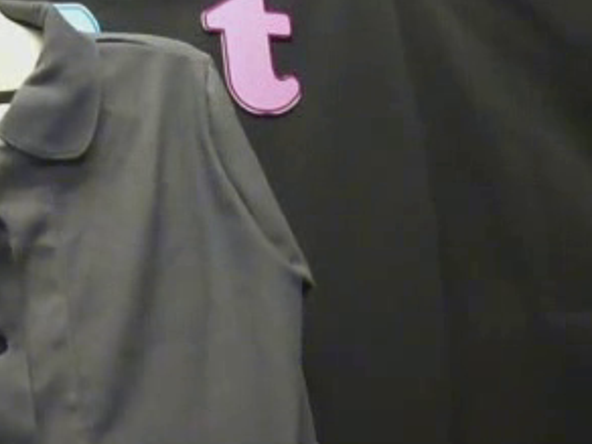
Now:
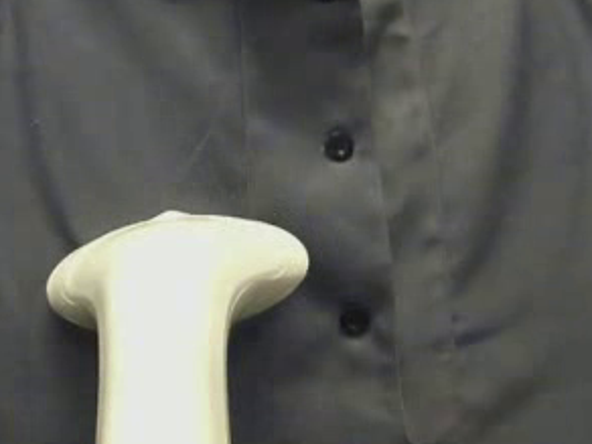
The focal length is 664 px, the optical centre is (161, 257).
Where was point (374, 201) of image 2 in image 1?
[22, 383]
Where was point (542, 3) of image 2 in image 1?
[176, 198]
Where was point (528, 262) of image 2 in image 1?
[152, 413]
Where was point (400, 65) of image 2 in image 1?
[46, 272]
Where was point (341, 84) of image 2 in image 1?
out of view
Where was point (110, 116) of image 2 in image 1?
out of view
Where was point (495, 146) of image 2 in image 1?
[121, 328]
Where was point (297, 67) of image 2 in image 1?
out of view
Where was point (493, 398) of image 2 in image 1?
out of view
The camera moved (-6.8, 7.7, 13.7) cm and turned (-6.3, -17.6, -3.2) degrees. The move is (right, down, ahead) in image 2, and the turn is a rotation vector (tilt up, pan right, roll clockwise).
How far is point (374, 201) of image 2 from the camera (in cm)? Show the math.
In image 1: (22, 383)
Lens distortion: too large to triangulate
Depth ~ 31.5 cm
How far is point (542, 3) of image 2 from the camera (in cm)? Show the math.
In image 1: (176, 198)
Lens distortion: too large to triangulate
Depth ~ 33.3 cm
